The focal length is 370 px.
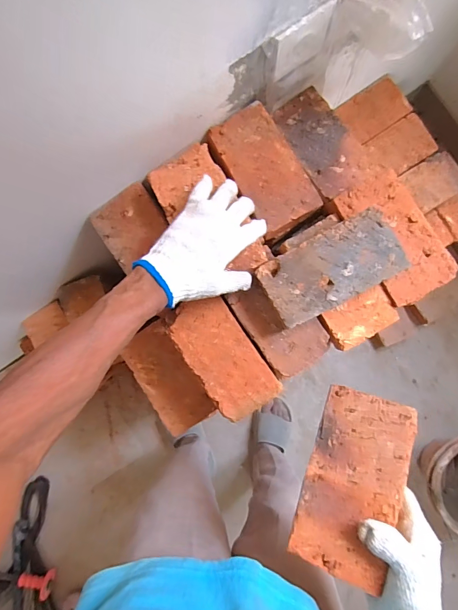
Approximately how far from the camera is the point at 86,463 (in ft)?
3.684

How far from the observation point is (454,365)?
1053 mm

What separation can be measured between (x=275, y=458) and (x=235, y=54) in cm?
80.4

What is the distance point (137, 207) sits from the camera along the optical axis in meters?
0.563

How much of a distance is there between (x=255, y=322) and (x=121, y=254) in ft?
0.756

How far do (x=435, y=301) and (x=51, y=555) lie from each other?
4.367 feet

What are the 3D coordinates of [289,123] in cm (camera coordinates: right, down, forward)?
(9.8, -29.4, 59.5)

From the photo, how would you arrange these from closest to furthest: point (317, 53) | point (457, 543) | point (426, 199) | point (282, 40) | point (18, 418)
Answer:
1. point (18, 418)
2. point (282, 40)
3. point (317, 53)
4. point (426, 199)
5. point (457, 543)

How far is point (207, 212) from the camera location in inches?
17.69

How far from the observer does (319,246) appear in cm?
49.2

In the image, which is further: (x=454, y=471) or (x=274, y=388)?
(x=454, y=471)

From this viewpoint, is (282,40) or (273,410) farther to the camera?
(273,410)

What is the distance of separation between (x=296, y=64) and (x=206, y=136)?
159 millimetres

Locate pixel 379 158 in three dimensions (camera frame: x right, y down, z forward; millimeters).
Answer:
(321, -312, 781)

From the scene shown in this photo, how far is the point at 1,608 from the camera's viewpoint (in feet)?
3.459

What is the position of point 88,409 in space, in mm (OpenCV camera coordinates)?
(-430, 320, 1123)

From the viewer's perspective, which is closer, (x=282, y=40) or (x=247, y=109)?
(x=282, y=40)

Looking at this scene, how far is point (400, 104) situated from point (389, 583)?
830 millimetres

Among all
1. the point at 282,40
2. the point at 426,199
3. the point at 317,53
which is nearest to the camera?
the point at 282,40

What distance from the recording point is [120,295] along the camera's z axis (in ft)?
1.273

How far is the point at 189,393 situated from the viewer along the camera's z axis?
0.642 m

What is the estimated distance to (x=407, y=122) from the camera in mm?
773

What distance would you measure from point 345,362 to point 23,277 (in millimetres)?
866
